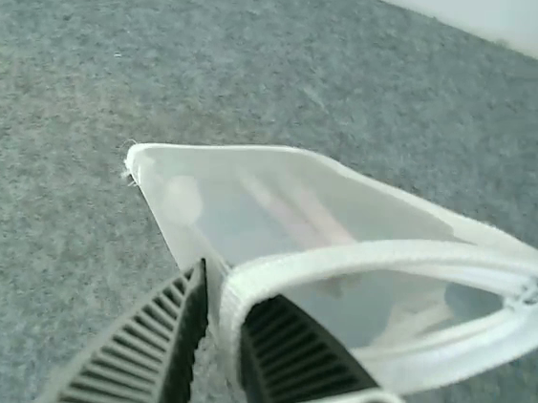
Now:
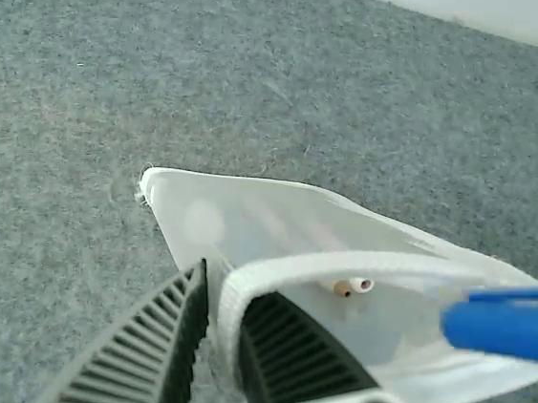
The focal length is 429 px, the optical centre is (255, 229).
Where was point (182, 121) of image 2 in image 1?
[216, 121]
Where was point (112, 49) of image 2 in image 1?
[151, 42]
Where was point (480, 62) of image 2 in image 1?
[521, 85]
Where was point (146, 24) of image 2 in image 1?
[188, 19]
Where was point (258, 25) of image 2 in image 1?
[300, 29]
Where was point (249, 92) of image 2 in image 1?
[286, 97]
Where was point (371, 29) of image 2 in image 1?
[414, 43]
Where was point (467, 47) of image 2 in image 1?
[510, 69]
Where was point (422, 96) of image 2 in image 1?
[462, 116]
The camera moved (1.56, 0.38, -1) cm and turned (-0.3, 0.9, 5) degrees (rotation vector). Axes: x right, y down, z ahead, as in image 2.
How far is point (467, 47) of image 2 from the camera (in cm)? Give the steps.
In image 1: (510, 69)
Lens distortion: small
Corrected for the turn = (510, 69) rotated by (0.3, -0.9, -5) degrees = (487, 47)
Disparity in x = 487 - 467 = 20 px
Pixels from centre = 487 - 255 = 232 px
Depth = (focal length * move right - pixels from centre * move ahead) / disparity = (429 * 1.56 - 232 * (-1)) / 20 = (669.24 - (-232)) / 20 = 901.24 / 20 = 45.1 cm
